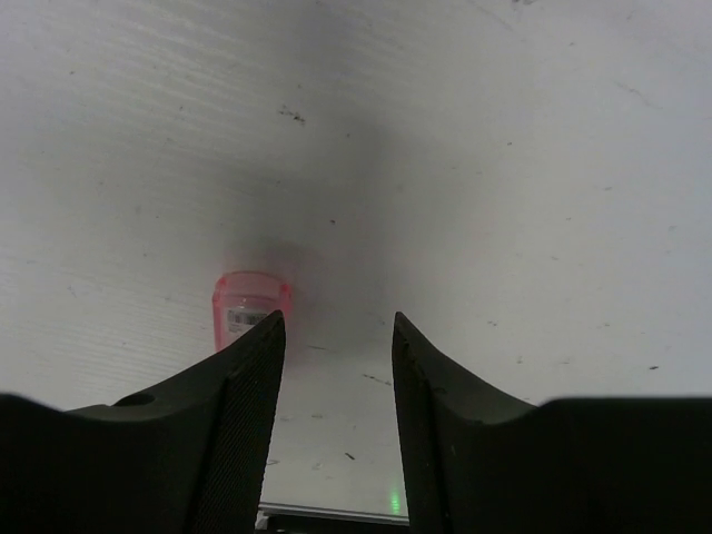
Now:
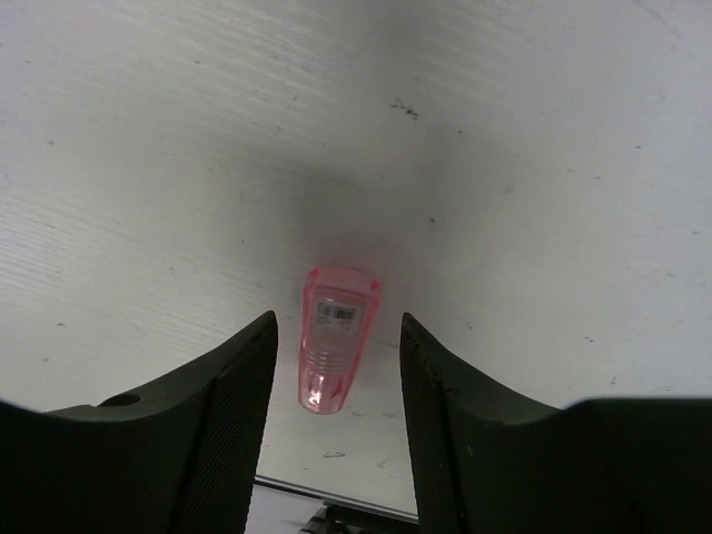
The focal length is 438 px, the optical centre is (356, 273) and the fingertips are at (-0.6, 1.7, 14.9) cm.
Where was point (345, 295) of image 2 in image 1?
[255, 301]
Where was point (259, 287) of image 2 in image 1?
[168, 300]
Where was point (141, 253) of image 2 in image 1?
[34, 274]
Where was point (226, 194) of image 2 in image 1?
[120, 207]
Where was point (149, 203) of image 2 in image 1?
[36, 220]
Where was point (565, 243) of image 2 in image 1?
[458, 235]
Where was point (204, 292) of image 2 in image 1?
[109, 310]
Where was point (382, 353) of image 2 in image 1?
[301, 355]
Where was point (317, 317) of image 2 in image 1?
[229, 325]
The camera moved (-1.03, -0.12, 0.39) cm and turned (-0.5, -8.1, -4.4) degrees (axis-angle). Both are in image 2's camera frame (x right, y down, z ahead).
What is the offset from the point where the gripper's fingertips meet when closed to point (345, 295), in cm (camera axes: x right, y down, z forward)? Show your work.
Match in image 1: (255, 301)
Lens distortion: small
Without the rotation = (255, 301) rotated by (0.5, 8.1, 4.4) degrees = (317, 291)
Shift in x = 317 - 345 = -28 px
Pixels from centre = 317 - 356 = -39 px
Depth = (focal length * move right - pixels from centre * move ahead) / shift = (438 * (-1.03) - (-39) * 0.39) / (-28) = (-451.14 - (-15.21)) / (-28) = -435.93 / (-28) = 15.6 cm
Right of the camera = (x - centre x) * depth / focal length = (345 - 356) * 15.6 / 438 = -0.4 cm
Down from the camera = (y - centre y) * depth / focal length = (295 - 273) * 15.6 / 438 = 0.8 cm
From the fingertips = (right, down, depth) - fingertips = (-0.4, 0.8, 15.6) - (-0.6, 1.7, 14.9) = (0.2, -0.9, 0.7) cm
Would closing now pinch that exact spot? maybe
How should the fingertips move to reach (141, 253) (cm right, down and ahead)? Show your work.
Match in image 1: (34, 274)
Lens distortion: small, but the point shifts too little to triangulate reliably
Depth: about 15.8 cm
Right of the camera = (x - centre x) * depth / focal length = (141 - 356) * 15.8 / 438 = -7.8 cm
Down from the camera = (y - centre y) * depth / focal length = (253 - 273) * 15.8 / 438 = -0.7 cm
From the fingertips = (right, down, depth) - fingertips = (-7.8, -0.7, 15.8) - (-0.6, 1.7, 14.9) = (-7.2, -2.4, 0.9) cm
Would closing now pinch that exact spot? no
